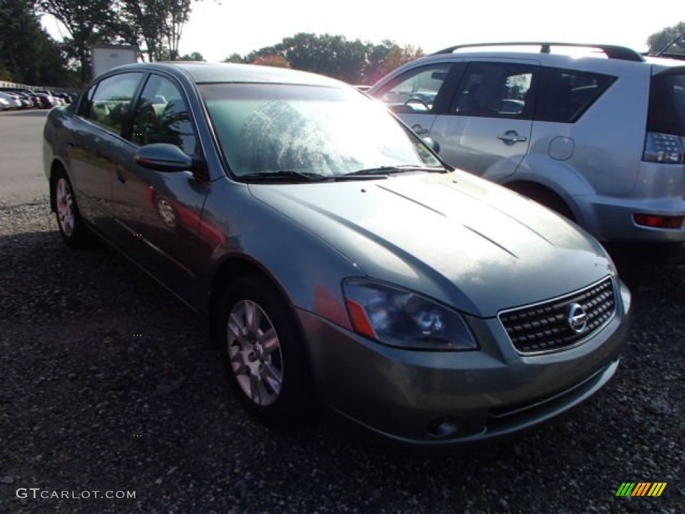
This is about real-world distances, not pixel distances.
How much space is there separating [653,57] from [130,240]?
13.5ft

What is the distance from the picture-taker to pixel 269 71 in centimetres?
363

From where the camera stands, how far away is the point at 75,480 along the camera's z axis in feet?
7.05

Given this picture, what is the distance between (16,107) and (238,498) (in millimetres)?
48122

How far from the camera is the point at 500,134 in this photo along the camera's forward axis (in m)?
4.49

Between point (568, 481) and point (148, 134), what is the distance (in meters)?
2.98

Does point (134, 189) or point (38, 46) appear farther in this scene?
point (38, 46)

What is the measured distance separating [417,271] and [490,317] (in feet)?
1.04

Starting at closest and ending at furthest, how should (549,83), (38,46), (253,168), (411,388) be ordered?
(411,388), (253,168), (549,83), (38,46)

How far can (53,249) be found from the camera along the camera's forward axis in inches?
186

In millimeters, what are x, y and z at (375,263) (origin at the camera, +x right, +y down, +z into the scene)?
(127, 24, 2086)

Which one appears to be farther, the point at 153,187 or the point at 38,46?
the point at 38,46

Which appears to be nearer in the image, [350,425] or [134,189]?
[350,425]

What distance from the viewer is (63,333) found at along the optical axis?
10.8ft

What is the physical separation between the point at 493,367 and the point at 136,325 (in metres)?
2.36

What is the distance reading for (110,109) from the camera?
4.04 meters

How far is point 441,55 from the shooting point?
5164 mm

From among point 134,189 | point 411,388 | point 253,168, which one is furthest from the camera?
point 134,189

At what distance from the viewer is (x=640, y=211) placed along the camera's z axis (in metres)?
3.70

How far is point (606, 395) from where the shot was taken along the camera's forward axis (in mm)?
2920

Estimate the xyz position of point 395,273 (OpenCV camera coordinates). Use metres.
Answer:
(0.20, 0.06, 2.05)

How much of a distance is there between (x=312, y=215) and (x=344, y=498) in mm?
1160

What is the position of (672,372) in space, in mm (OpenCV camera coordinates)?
(1930, 675, 3172)
